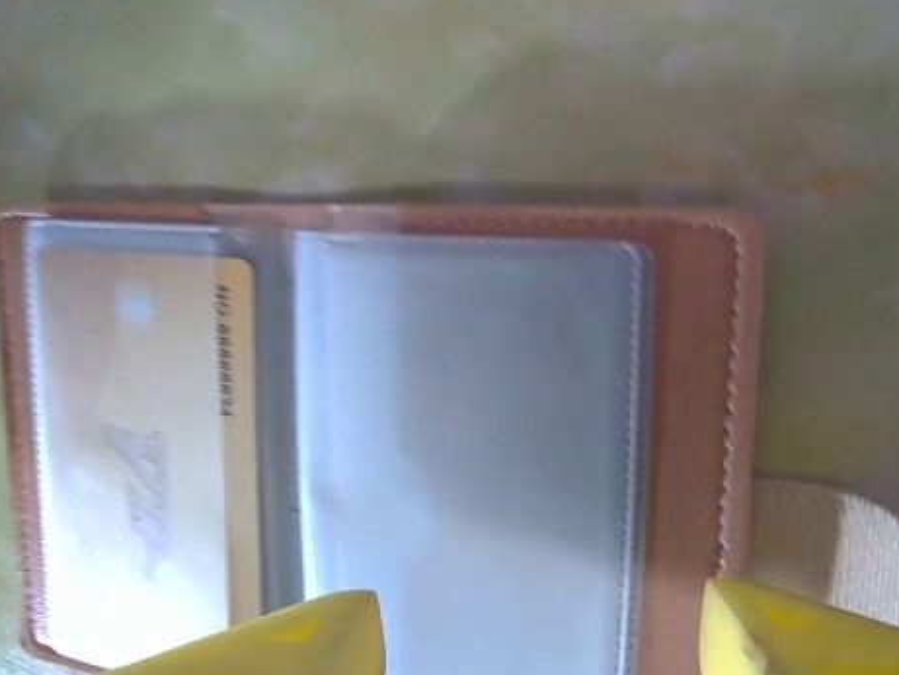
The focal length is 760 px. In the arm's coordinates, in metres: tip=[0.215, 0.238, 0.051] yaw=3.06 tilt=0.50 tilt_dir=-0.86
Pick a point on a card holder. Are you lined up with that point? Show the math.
Card holder: at (496, 400)
Spot straight below the gripper: (616, 524)
Offset right in the picture ≈ -0.021 m
Offset up in the picture ≈ 0.020 m
Picture right, in the arm's axes = (cos(yaw), sin(yaw)) = (cos(3.06), sin(3.06)) = (-0.997, 0.082)
Picture up, in the arm's axes = (-sin(yaw), cos(yaw)) = (-0.082, -0.997)
Move = offset right · picture right + offset up · picture up = -0.021 · (-0.997, 0.082) + 0.020 · (-0.082, -0.997) = (0.019, -0.022) m
Target = tip + move = (0.215, 0.238) + (0.019, -0.022) = (0.234, 0.216) m
Length of the move = √(0.019² + (-0.022)²) = 0.029 m
Lined up (within 0.02 m)? 0.029 ≥ 0.02, so no
